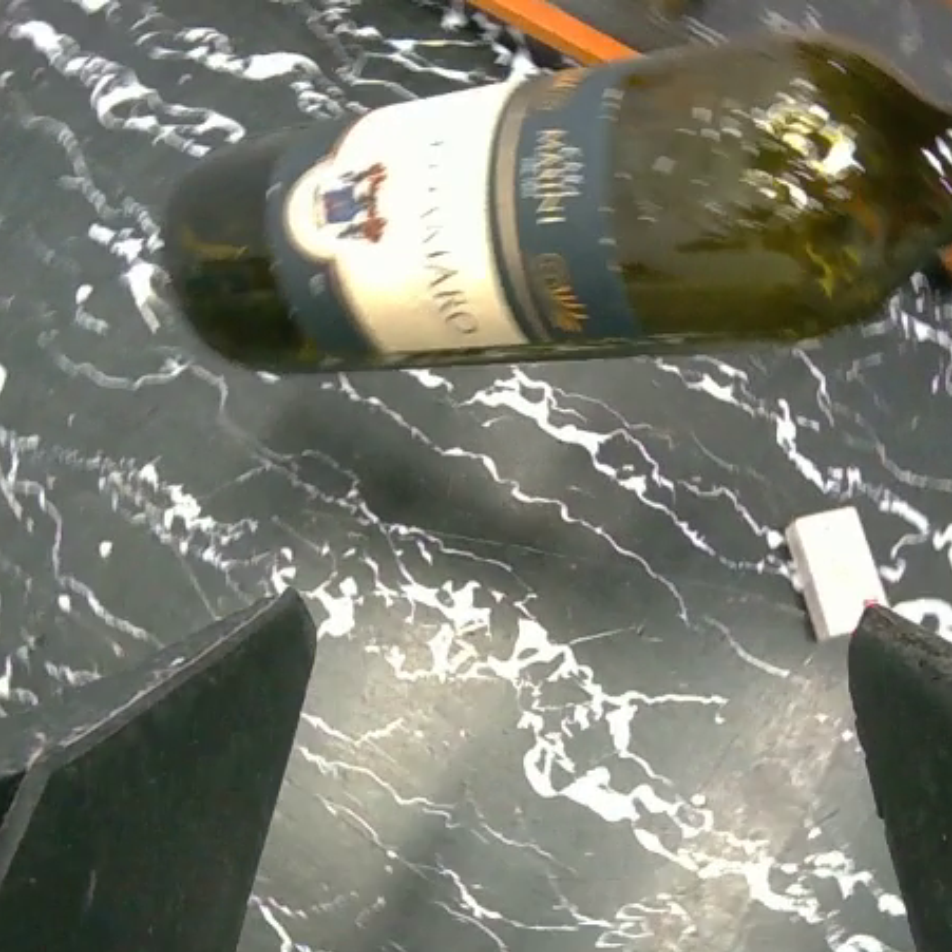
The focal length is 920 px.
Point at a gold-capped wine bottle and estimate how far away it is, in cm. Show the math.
Location: (687, 199)
Edge pixels: (572, 71), (601, 355)
Apparent size = sqrt((601 - 572)**2 + (355 - 71)**2) = 285 px
Real size ~ 6.8 cm
Distance from the camera = focal length * real size / apparent size = 920 * 6.8 / 285 = 22.0 cm
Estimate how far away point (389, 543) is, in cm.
40.4
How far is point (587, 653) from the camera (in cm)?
39.9
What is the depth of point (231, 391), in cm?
41.6
